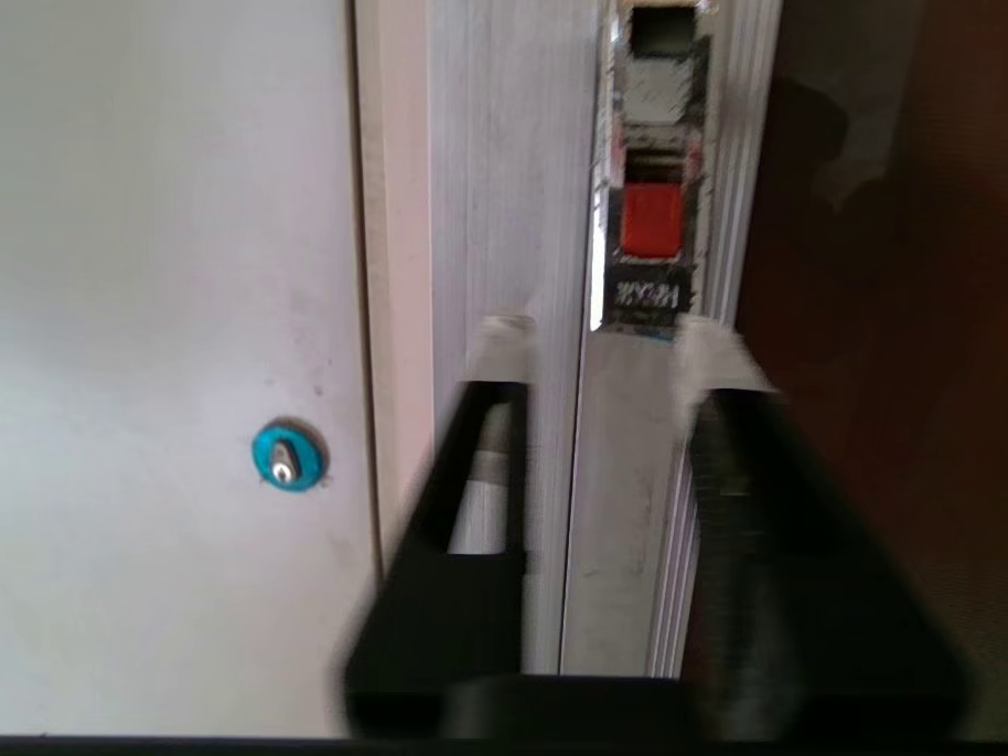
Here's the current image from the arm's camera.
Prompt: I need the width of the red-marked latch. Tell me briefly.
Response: Measured across, the red-marked latch comes to 0.5 inches.

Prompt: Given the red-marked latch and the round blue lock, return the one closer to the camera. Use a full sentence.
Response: Checking the red-marked latch against the round blue lock, the one with less depth is the red-marked latch.

